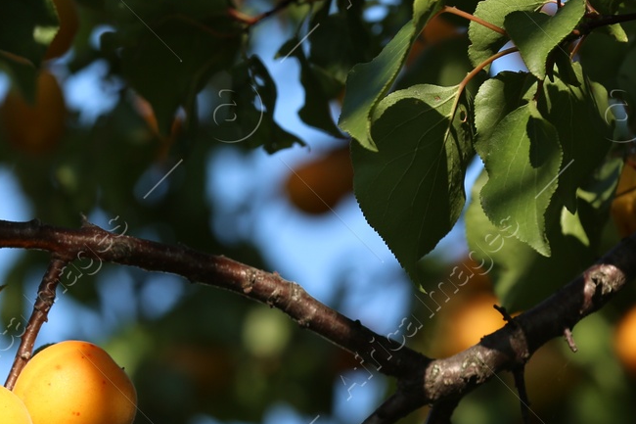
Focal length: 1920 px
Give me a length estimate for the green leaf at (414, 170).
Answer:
7.0 cm
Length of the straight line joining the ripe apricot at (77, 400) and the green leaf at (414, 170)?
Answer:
15.2 cm
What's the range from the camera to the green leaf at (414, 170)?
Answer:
72.1 cm
